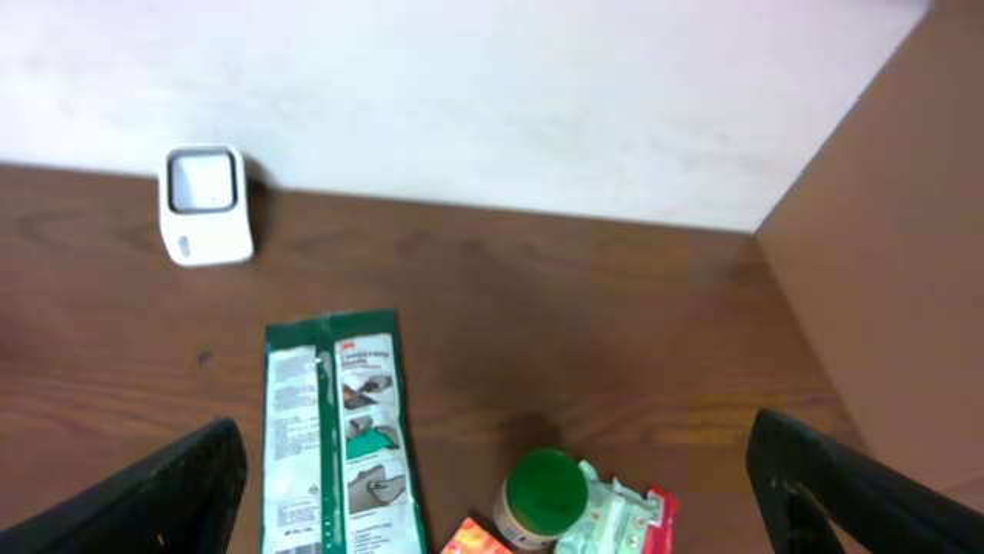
1. Which of the green-lidded jar at (540, 496) and the white-green pouch at (615, 516) sits nearer to my fingertips?
The green-lidded jar
